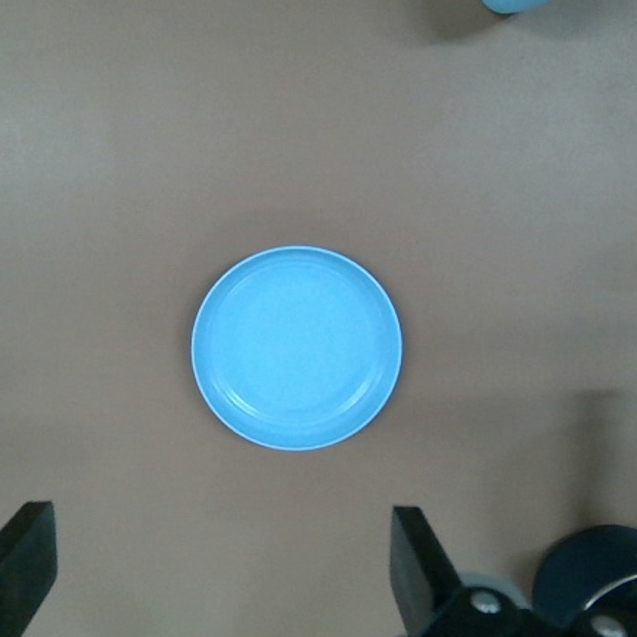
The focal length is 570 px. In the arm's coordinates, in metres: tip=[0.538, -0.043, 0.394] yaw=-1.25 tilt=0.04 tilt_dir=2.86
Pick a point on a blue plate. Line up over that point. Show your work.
Blue plate: pixel (297, 347)
Spot straight below the gripper: (260, 313)
Offset right in the image: about 0.035 m
Offset up in the image: about -0.034 m
Image right, in the arm's axes = (cos(yaw), sin(yaw)) = (cos(-1.25), sin(-1.25)) = (0.315, -0.949)
Image up, in the arm's axes = (-sin(yaw), cos(yaw)) = (0.949, 0.315)
Move = offset right * image right + offset up * image up = 0.035 * (0.315, -0.949) + (-0.034) * (0.949, 0.315) = (-0.021, -0.044) m
Target = tip + move = (0.538, -0.043) + (-0.021, -0.044) = (0.517, -0.087) m
Length of the move = sqrt((-0.021)^2 + (-0.044)^2) = 0.049 m
Lined up before moving (within 0.02 m)? 0.049 >= 0.02, so no
